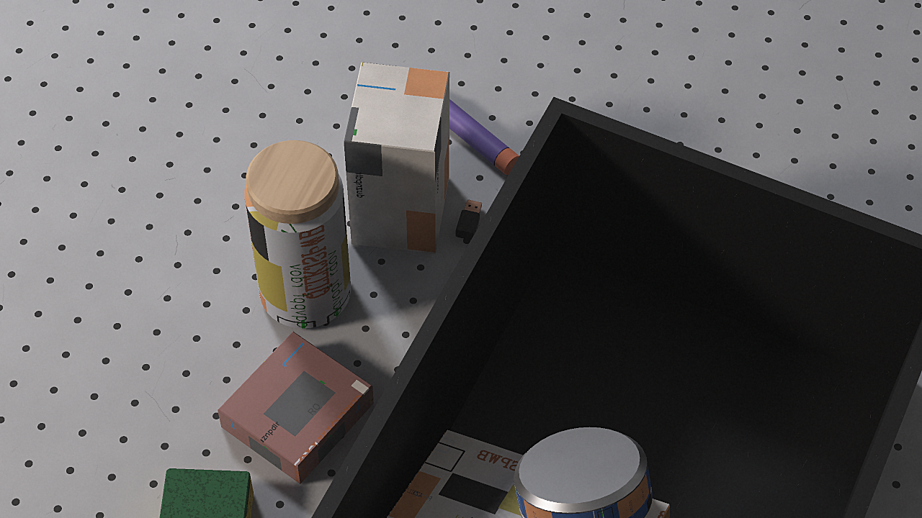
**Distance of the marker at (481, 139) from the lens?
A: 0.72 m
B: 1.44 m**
B

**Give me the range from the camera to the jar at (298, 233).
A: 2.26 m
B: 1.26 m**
B

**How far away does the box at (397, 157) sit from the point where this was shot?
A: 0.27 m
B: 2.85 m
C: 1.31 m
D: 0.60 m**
C

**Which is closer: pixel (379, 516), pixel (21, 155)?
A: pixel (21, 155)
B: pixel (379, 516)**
B

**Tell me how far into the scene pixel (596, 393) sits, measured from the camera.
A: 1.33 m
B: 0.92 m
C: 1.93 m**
A

